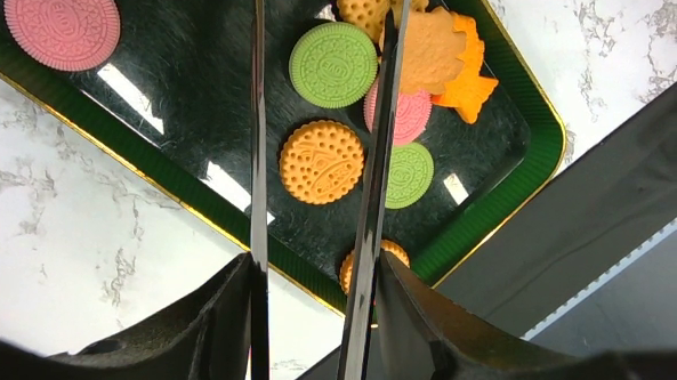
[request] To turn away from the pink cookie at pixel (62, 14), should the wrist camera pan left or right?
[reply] Right.
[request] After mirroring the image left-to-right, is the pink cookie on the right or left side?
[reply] Right.
